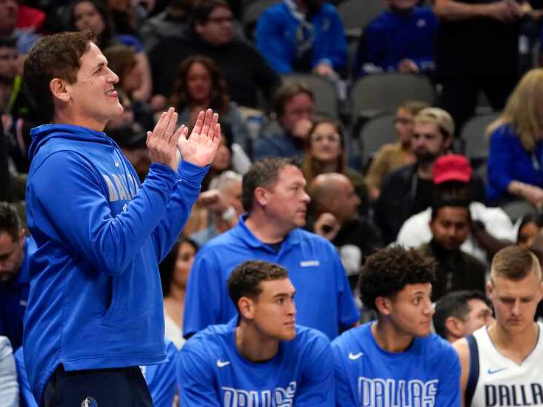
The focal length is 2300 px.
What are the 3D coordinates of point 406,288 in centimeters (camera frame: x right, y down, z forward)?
(61, 38, 1038)

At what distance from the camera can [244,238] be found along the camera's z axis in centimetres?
1143

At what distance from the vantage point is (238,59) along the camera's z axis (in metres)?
19.7

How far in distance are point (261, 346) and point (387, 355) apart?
0.60 m

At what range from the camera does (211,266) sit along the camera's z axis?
11187 millimetres

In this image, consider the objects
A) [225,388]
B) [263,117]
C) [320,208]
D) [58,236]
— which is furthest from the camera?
[263,117]

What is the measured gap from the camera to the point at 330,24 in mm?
21251

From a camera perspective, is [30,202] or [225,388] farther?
[225,388]

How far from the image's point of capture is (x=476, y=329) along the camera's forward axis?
1180cm

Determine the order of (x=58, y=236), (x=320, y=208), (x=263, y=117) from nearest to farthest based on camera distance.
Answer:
(x=58, y=236) < (x=320, y=208) < (x=263, y=117)

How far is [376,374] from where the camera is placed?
10220 millimetres

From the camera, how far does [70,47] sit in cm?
639

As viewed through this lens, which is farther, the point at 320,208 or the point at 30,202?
the point at 320,208

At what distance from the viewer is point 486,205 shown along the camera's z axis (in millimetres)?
16660

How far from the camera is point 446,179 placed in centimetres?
1547

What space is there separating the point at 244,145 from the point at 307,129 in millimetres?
1179

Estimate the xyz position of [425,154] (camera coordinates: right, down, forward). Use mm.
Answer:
(1090, -349, 16315)

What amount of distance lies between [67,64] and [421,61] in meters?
14.9

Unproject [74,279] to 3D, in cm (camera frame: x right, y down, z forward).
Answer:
(-53, 20, 615)

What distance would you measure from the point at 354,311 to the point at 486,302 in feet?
2.56

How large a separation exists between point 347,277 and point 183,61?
580cm

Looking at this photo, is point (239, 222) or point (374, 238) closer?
point (239, 222)

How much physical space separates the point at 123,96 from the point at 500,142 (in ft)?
9.20
